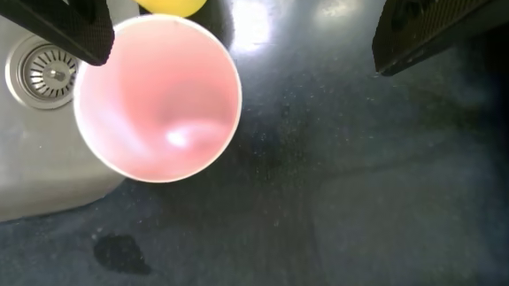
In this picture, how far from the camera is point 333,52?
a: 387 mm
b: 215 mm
b: 215 mm
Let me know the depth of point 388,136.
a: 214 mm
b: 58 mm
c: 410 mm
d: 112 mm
a: 214 mm
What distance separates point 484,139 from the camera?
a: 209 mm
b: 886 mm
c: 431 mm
a: 209 mm
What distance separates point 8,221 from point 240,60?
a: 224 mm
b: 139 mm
a: 224 mm
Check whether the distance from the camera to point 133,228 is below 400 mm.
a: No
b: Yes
b: Yes
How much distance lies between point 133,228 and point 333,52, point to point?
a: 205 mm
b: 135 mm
a: 205 mm
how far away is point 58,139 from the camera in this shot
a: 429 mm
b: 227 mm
b: 227 mm
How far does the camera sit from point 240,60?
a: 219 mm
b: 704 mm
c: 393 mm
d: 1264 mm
a: 219 mm
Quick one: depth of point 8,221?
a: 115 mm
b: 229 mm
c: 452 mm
b: 229 mm
